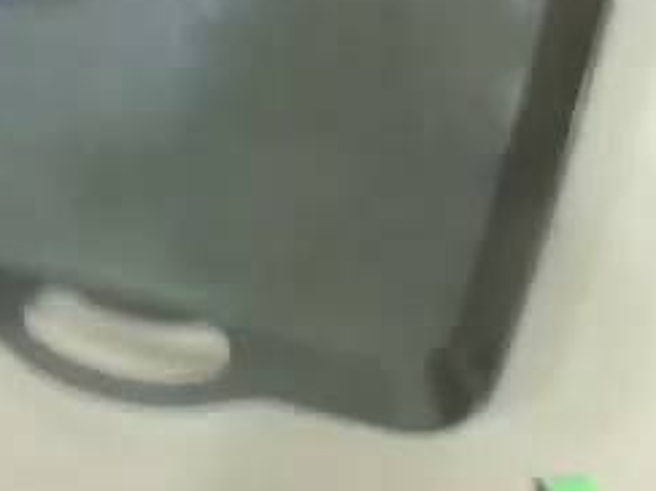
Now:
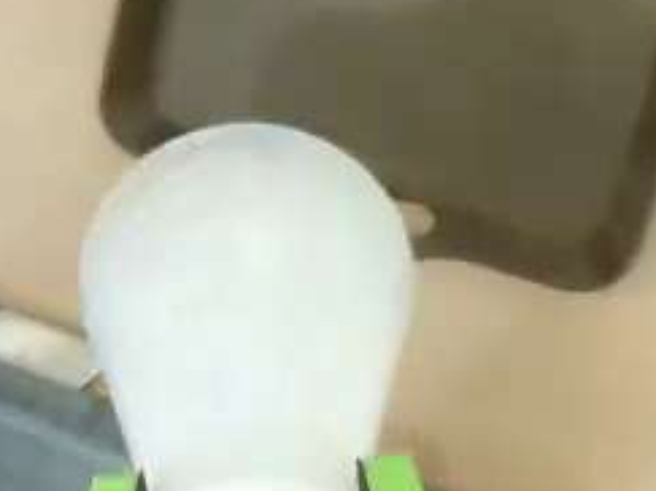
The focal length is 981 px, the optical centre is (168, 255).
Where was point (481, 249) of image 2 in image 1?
[294, 383]
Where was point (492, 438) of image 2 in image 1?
out of view
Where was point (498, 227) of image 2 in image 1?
[308, 359]
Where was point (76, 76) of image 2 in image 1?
out of view
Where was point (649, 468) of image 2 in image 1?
out of view
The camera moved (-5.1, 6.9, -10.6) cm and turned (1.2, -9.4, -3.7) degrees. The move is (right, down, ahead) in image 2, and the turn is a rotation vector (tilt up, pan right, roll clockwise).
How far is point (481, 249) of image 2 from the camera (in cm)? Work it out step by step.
Match in image 1: (294, 383)
Lens distortion: too large to triangulate
Estimated depth ≈ 46.9 cm
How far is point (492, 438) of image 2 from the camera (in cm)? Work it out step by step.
Match in image 1: out of view, so can't triangulate
Estimated depth ≈ 51.5 cm
